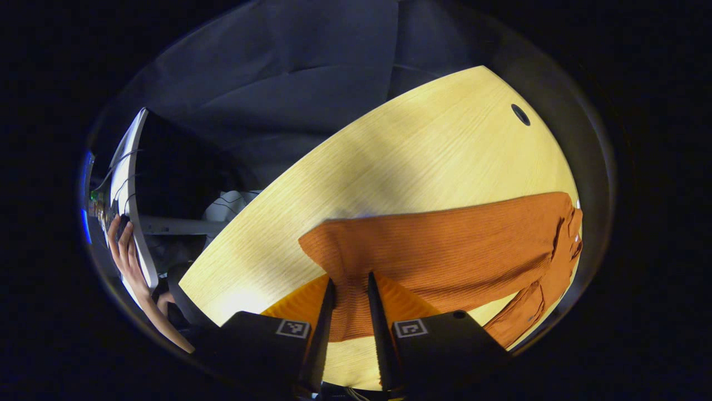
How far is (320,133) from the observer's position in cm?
59.7

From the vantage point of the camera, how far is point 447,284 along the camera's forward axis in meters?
0.135

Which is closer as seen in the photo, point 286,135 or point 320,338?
point 320,338

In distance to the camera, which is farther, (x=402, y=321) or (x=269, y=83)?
(x=269, y=83)

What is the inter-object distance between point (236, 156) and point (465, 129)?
2.617 ft

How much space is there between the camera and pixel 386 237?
0.459ft

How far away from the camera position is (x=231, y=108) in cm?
37.5

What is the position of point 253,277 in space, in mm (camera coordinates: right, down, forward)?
(-94, 77, 134)

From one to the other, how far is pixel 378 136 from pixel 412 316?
162 millimetres

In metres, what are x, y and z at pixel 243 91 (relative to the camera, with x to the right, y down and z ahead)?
(-0.312, -0.362, 0.330)

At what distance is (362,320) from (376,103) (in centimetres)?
61.2

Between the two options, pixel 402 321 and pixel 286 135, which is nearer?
pixel 402 321

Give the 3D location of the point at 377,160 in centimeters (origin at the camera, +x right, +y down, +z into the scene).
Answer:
(2.0, -4.4, 15.0)

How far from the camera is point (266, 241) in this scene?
0.138 meters

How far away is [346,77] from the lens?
37.8 centimetres

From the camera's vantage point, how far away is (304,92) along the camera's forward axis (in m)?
0.409

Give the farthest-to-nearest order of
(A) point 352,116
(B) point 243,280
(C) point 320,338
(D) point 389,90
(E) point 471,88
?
(A) point 352,116 → (D) point 389,90 → (E) point 471,88 → (B) point 243,280 → (C) point 320,338

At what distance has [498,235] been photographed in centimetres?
14.3

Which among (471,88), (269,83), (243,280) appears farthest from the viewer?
(269,83)

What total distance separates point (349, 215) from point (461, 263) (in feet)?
0.384

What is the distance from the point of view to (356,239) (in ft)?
0.456

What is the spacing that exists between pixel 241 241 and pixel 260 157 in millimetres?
666

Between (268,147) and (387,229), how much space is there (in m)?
0.666
